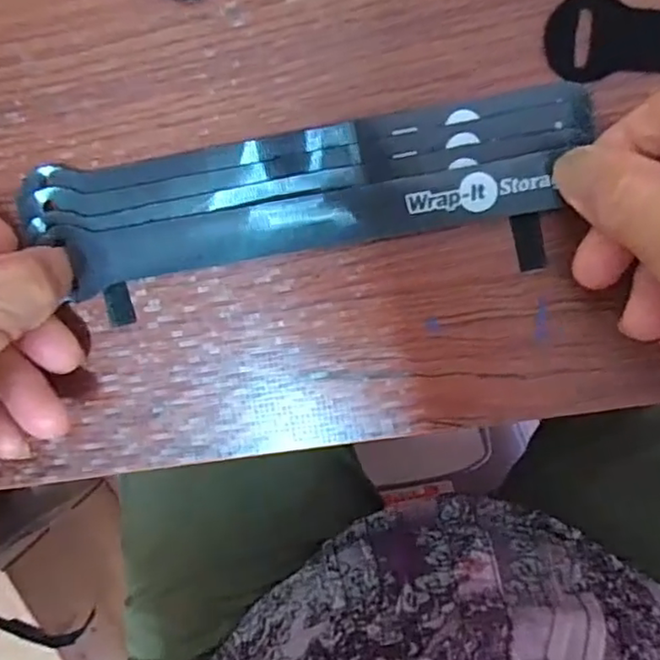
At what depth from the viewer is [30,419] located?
216 millimetres

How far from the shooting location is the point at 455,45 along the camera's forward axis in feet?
0.700

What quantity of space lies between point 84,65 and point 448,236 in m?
0.145

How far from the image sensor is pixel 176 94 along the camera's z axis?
0.226m

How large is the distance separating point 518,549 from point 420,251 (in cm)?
17.6

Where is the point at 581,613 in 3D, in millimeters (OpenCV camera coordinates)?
(108, 122, 271)

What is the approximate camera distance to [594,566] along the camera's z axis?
317 mm

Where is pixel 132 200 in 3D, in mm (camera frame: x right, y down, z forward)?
(-71, -47, 227)

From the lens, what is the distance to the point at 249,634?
316mm

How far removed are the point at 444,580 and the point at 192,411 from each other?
14.9 cm

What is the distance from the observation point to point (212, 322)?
9.20 inches

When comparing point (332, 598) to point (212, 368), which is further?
point (332, 598)

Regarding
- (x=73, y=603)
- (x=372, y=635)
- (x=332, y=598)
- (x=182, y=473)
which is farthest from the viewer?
(x=73, y=603)

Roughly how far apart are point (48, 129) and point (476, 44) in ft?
0.507

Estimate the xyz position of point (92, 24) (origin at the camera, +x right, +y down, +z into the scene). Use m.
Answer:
(-0.085, -0.110, 0.225)

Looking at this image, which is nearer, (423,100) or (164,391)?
(423,100)

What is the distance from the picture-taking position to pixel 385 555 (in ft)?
1.042

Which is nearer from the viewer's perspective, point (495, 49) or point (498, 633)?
point (495, 49)

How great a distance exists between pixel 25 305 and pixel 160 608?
0.714ft

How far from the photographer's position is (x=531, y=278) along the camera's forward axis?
0.223 m

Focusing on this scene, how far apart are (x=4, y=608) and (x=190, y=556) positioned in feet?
1.137

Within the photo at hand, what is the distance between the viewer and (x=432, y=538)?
1.066ft

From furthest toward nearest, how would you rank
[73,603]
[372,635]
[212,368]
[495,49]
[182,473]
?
1. [73,603]
2. [182,473]
3. [372,635]
4. [212,368]
5. [495,49]
